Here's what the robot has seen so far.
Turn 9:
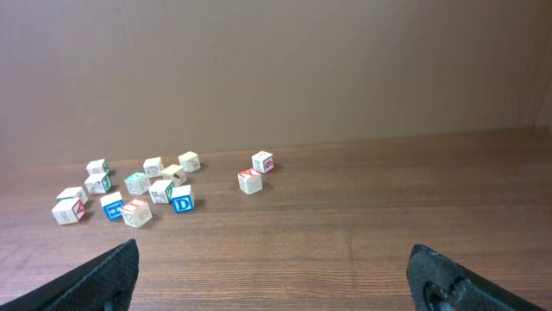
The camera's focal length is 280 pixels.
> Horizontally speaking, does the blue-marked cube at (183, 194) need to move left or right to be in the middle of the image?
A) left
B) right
B
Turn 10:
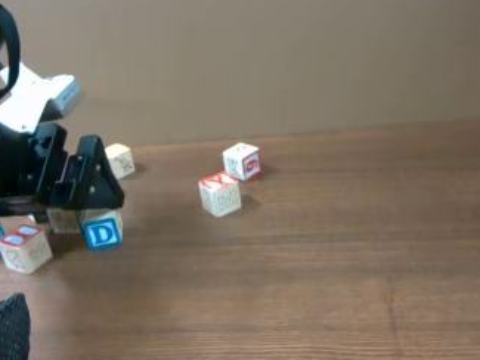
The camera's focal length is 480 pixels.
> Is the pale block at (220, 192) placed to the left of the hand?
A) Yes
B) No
A
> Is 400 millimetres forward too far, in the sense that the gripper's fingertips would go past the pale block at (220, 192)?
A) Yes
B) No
A
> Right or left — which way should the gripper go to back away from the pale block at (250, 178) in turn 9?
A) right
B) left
A
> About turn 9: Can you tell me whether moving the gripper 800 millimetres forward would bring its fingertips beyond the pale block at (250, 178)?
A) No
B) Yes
B
